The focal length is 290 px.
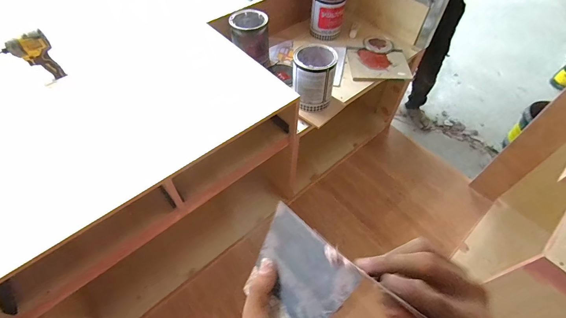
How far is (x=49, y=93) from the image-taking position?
3.469 feet

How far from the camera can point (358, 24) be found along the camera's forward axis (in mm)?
1643

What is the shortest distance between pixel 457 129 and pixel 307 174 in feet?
4.452

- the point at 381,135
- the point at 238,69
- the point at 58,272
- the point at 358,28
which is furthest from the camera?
the point at 381,135

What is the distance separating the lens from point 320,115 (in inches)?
47.00

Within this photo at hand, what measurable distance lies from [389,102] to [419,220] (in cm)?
75.3

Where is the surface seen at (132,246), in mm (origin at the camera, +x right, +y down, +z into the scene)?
(-463, 270, 906)

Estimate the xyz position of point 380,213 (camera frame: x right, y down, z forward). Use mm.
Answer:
(553, 310, 1676)

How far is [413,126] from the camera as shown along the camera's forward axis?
227.4 centimetres

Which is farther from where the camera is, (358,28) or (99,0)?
(358,28)

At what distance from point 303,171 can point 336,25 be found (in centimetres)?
78.7

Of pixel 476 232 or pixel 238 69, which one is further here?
pixel 476 232

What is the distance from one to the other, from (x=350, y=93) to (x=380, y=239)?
803mm

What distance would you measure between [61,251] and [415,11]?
1.752 m

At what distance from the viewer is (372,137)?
6.113 ft

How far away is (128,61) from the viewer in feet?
3.911

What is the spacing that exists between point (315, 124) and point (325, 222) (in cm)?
68.5

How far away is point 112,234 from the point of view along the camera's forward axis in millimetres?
868

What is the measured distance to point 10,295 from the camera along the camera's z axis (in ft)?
2.606

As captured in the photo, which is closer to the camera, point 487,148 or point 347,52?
point 347,52

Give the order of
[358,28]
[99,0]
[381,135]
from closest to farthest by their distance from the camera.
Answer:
1. [99,0]
2. [358,28]
3. [381,135]

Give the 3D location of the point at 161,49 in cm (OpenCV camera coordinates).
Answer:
(-50.8, -45.7, 122.7)

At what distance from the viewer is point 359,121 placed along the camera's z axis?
183.1cm
